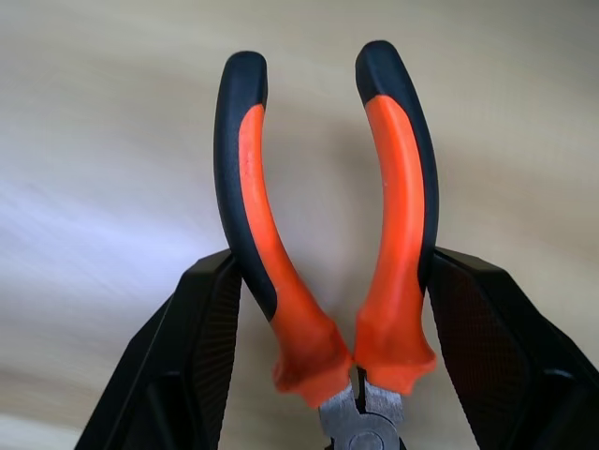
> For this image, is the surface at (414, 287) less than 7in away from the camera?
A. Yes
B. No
A
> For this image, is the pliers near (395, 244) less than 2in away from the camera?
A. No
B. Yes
A
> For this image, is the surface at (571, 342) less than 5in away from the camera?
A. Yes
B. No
A
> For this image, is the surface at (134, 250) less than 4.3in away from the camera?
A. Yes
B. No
B
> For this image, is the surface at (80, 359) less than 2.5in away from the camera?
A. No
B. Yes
A
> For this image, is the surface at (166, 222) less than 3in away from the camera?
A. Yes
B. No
B
